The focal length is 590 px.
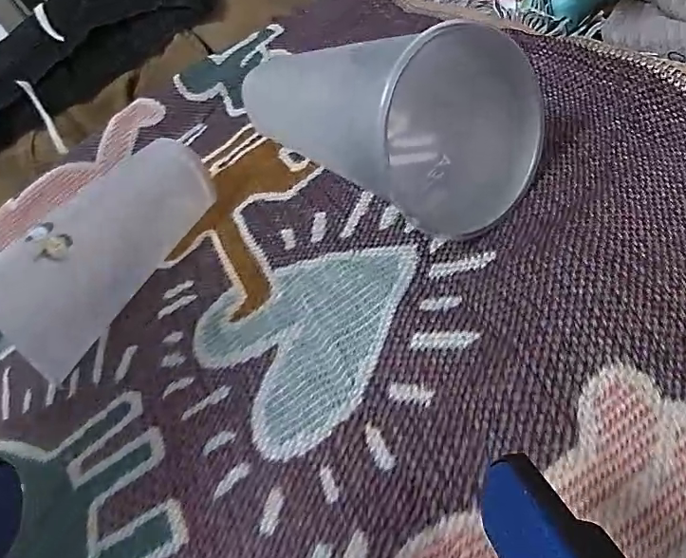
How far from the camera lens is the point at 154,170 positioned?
1.056 feet

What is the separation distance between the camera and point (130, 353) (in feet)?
0.970

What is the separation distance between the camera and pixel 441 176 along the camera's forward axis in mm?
222

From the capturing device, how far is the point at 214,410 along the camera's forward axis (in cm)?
24.1

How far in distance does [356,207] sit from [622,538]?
0.204m

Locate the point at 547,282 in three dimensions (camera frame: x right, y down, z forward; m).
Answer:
(0.075, 0.001, 0.203)

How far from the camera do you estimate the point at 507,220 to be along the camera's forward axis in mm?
241

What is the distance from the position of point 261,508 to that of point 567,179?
0.598 feet

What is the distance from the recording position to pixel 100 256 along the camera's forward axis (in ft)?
0.953

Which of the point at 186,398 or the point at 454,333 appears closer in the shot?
the point at 454,333

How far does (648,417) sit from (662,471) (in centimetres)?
1.8

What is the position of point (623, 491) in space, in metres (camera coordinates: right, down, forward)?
(0.081, 0.058, 0.144)

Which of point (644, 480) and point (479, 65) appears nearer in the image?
point (644, 480)

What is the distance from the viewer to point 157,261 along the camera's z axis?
0.328 meters

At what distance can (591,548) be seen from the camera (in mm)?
80

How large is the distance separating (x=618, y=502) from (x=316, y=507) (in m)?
0.098

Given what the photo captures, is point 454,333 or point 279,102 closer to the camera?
point 454,333

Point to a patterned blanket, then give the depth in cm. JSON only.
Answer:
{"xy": [668, 329], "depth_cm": 16.8}
